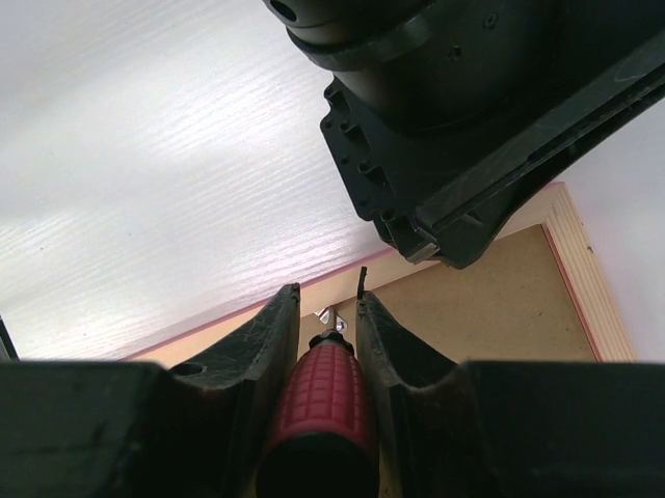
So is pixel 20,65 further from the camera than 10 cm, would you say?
yes

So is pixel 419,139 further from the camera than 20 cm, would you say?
no

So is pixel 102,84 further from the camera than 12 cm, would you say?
yes

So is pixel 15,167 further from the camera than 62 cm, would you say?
no

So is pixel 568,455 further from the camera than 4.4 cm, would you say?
no

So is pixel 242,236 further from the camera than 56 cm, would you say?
no

